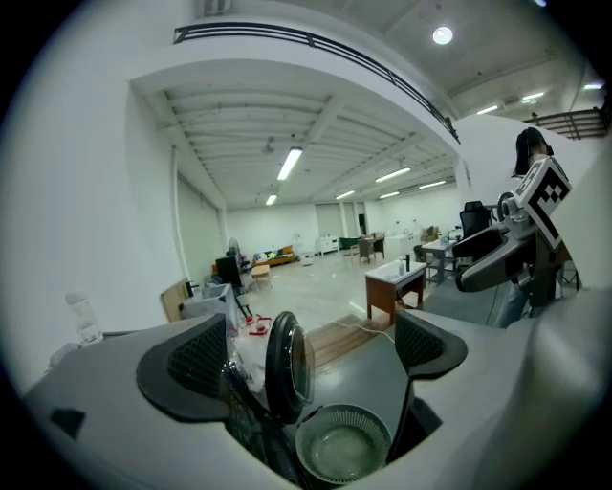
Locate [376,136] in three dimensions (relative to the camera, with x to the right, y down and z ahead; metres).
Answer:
(1.209, -1.967, 2.141)

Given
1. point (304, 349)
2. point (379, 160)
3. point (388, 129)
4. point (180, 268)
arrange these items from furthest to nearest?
point (379, 160)
point (388, 129)
point (180, 268)
point (304, 349)

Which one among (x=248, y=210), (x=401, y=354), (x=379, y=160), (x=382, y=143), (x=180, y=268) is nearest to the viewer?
(x=401, y=354)

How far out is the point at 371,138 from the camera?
7.236 feet

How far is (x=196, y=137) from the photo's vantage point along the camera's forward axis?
4.718ft

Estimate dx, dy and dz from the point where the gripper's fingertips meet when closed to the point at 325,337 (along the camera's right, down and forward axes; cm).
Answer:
(15.8, 93.2, 126.0)

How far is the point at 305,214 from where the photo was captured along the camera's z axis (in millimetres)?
5863

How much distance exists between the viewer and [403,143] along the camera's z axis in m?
2.22

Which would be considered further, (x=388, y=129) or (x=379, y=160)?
(x=379, y=160)

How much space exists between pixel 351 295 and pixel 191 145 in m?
3.60

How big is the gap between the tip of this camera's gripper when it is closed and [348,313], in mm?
2118

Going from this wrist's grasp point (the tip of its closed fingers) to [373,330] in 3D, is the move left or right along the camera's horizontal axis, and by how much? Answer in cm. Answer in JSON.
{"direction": "right", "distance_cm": 63.0}

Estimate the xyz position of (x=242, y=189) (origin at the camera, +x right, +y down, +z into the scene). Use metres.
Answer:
(-1.928, -1.582, 3.777)

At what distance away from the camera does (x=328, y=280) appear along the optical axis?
3.36 metres

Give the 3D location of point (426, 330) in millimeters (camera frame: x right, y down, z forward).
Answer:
(70, 52, 65)

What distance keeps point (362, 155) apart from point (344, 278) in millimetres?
2884

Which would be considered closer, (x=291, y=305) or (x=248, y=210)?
(x=291, y=305)

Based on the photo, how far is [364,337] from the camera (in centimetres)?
119.2

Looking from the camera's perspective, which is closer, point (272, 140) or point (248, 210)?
point (272, 140)

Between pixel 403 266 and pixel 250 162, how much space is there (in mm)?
3054

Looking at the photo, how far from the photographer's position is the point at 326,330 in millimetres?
1498

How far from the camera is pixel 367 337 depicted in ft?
3.85

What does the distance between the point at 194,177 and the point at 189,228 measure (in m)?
0.92

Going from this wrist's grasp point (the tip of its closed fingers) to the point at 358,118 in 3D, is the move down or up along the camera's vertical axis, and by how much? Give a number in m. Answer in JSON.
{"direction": "up", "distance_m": 1.906}

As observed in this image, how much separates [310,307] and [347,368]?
1512mm

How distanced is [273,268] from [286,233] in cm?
148.0

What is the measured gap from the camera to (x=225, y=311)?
48.26 inches
